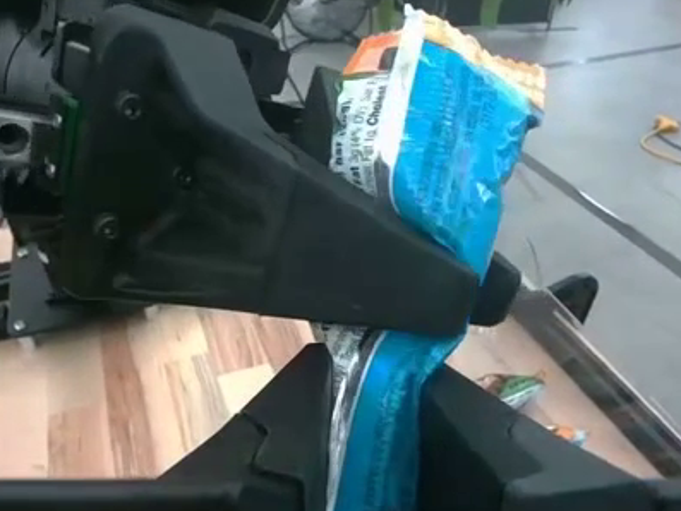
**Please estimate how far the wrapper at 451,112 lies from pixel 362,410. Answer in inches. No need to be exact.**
I get 2 inches.

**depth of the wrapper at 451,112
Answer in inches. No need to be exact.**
4 inches, roughly.

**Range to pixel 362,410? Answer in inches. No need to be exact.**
Estimated at 3 inches.

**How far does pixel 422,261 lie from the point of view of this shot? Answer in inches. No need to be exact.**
I'd estimate 4 inches.

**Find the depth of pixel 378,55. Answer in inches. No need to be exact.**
Roughly 4 inches from the viewpoint.

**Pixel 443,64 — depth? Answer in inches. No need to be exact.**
The camera is 4 inches from pixel 443,64.

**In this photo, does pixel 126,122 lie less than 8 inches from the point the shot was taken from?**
Yes.

